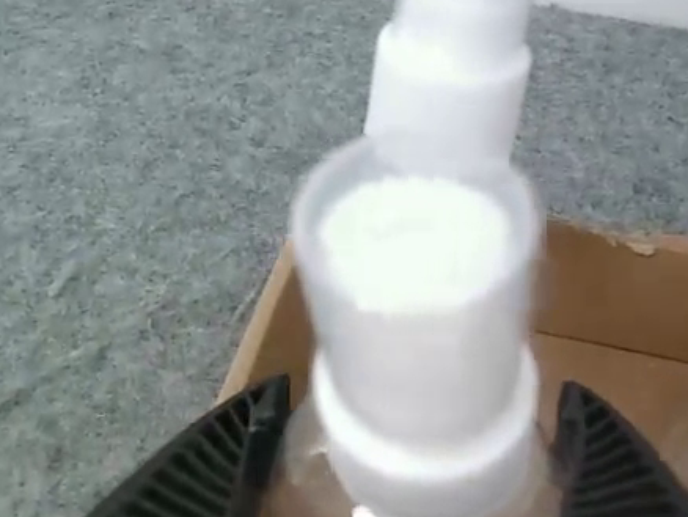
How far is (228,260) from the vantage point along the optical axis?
0.261 m

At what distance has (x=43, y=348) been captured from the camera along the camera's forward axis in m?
0.241

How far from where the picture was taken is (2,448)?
0.221m

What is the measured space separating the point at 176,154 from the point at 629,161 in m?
0.192

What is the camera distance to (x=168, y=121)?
0.304 m

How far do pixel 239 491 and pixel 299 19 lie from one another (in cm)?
28.5

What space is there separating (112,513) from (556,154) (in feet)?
0.855

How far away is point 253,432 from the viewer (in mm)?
107

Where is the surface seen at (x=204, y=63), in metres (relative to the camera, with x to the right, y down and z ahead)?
(-0.063, -0.088, 0.325)

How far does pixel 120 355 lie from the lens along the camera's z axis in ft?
0.781

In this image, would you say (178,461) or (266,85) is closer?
(178,461)

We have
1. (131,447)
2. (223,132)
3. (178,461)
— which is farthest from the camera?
(223,132)

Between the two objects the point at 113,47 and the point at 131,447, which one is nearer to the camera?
the point at 131,447

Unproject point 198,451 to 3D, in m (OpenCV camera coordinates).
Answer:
(-0.021, 0.028, 0.104)

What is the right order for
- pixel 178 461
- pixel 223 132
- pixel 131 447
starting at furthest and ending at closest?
pixel 223 132, pixel 131 447, pixel 178 461

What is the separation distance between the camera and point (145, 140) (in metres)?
0.298

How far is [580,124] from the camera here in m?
0.319

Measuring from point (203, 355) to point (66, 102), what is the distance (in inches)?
5.66

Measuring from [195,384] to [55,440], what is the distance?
4.4 centimetres

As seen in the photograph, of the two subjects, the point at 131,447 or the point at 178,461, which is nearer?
the point at 178,461

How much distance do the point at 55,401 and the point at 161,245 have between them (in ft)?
0.217

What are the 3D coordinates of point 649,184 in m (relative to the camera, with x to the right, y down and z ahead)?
(0.128, -0.031, 0.293)

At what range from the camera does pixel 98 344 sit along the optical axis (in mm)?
241
